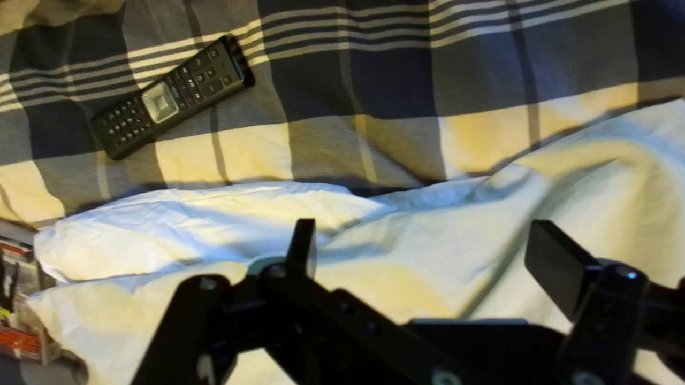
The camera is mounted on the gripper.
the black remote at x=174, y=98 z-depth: 38.9 centimeters
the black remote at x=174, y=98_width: 4.7 centimeters
